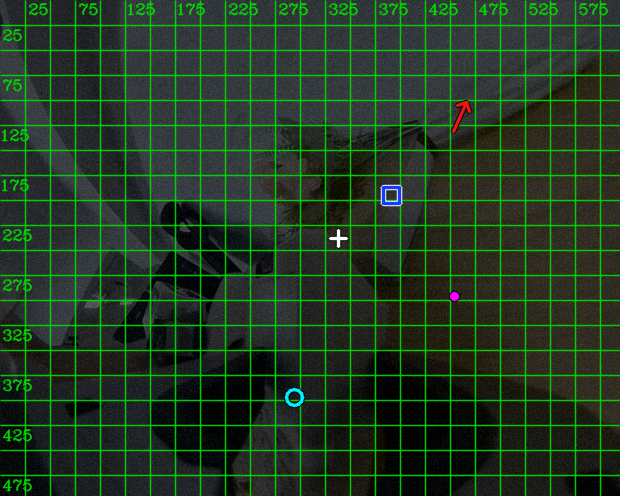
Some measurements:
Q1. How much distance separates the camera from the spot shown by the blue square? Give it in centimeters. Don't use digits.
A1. fifteen centimetres

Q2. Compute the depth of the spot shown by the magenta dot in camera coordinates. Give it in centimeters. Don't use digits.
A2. eleven centimetres

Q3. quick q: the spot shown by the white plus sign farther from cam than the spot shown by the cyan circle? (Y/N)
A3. Y

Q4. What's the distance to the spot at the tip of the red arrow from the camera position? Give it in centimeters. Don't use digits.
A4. twelve centimetres

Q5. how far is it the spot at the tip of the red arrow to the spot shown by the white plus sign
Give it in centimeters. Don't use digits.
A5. seventeen centimetres

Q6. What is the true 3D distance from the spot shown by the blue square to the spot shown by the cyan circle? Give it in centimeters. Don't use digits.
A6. fifteen centimetres

